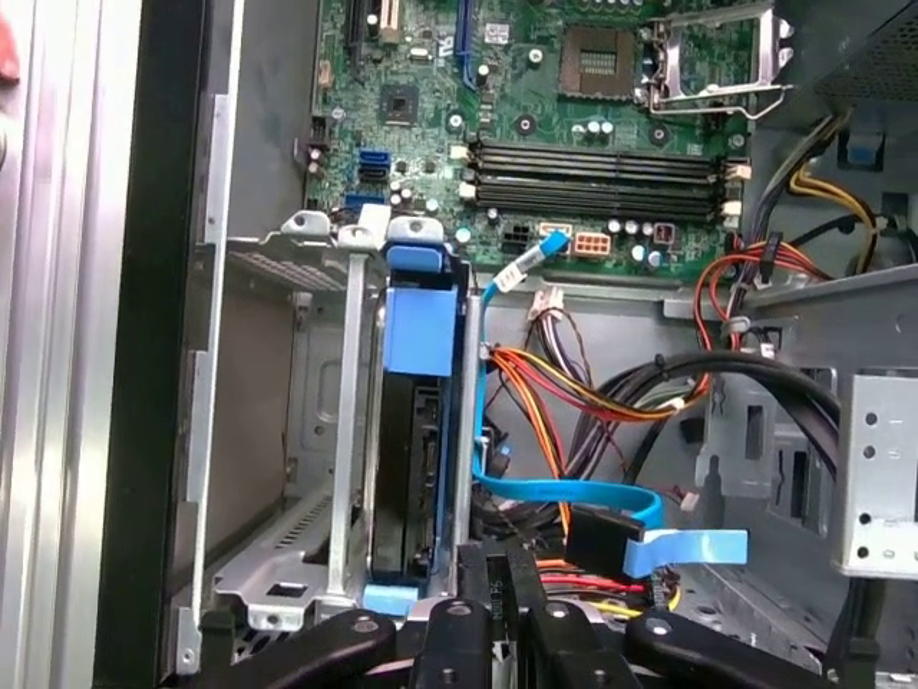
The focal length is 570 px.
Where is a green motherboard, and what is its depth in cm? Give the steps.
Position in the image: (521, 108)
Edge pixels: (313, 124), (745, 141)
Size in the image = sqrt((745 - 313)^2 + (141 - 124)^2) = 432 px
Real size ≈ 24.2 cm
Distance = focal length * real size / size in the image = 570 * 24.2 / 432 = 31.9 cm
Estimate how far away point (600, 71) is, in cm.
31.8
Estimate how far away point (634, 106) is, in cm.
31.9
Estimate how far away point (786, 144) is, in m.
0.33
